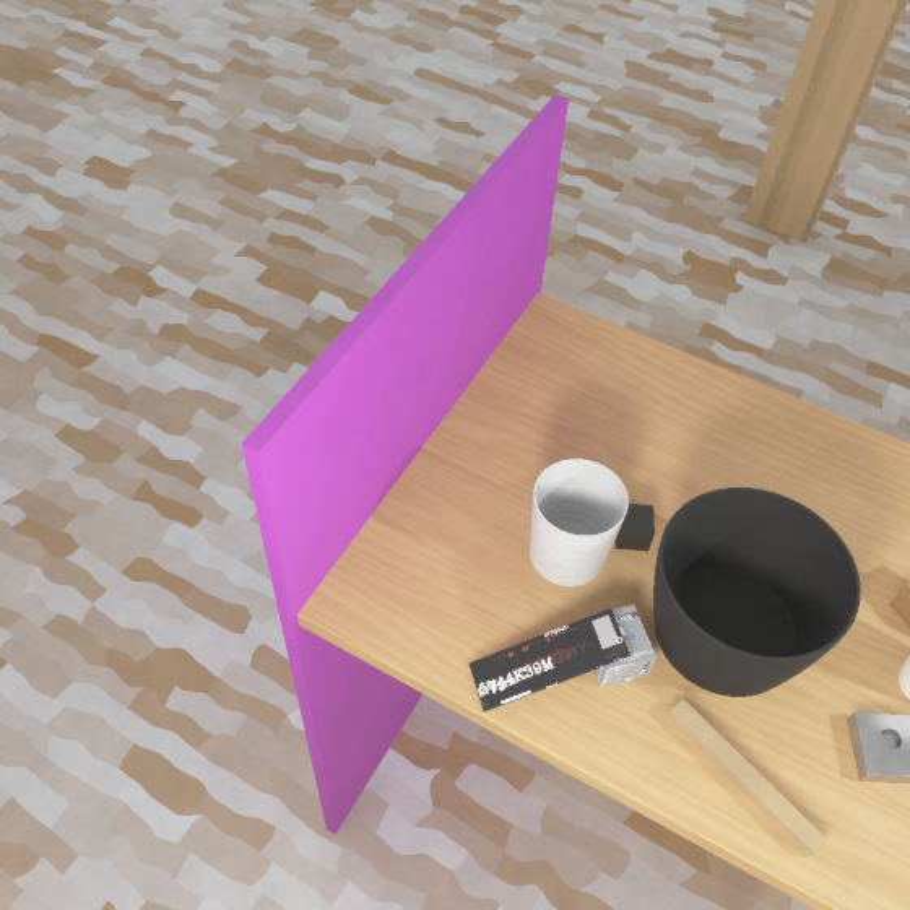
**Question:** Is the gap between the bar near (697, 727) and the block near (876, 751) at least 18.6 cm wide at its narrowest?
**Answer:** No.

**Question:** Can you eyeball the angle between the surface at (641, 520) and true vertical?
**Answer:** ~90°.

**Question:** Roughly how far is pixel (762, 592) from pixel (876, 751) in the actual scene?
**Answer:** ~22.4 cm.

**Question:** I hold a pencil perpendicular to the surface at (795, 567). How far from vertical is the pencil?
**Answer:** ~80°.

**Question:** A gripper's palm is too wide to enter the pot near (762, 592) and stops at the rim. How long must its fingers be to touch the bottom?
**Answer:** ~13.9 cm.

